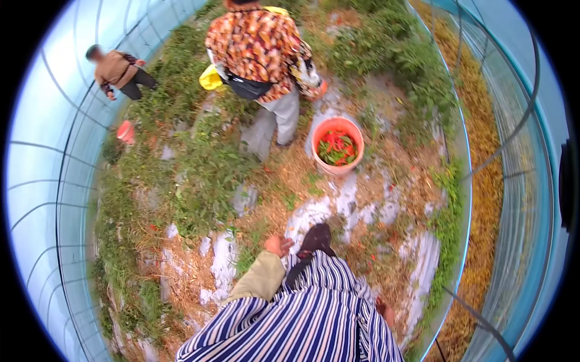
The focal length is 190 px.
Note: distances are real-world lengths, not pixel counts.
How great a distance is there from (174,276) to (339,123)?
196.6 centimetres

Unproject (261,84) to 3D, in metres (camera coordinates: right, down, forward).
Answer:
(-0.132, -0.465, 0.756)

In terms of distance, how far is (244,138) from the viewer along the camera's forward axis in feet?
5.012

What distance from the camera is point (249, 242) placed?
4.515 feet

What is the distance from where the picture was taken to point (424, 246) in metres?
1.082

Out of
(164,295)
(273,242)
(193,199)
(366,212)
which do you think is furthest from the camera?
(164,295)

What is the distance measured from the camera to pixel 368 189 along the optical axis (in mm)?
1259

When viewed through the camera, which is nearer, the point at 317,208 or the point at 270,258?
the point at 270,258

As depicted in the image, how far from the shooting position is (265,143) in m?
1.562

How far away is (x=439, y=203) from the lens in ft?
3.606

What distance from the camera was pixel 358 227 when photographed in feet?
4.013

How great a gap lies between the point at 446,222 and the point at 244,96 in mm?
1581

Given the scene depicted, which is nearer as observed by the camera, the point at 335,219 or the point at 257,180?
the point at 335,219

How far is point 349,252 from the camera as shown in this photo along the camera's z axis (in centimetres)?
115.4

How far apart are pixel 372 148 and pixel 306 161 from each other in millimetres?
516

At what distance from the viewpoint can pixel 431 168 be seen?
1.135 meters

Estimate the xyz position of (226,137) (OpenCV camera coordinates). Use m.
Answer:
(-0.558, -0.419, 1.524)

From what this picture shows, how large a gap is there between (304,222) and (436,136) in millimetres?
1366

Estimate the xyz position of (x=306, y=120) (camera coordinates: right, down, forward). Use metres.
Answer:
(0.139, -0.548, 1.501)

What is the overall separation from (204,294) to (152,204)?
3.750 feet

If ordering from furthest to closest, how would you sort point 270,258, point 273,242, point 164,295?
point 164,295, point 273,242, point 270,258

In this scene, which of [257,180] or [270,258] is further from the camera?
[257,180]

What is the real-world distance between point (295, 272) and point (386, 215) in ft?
3.459
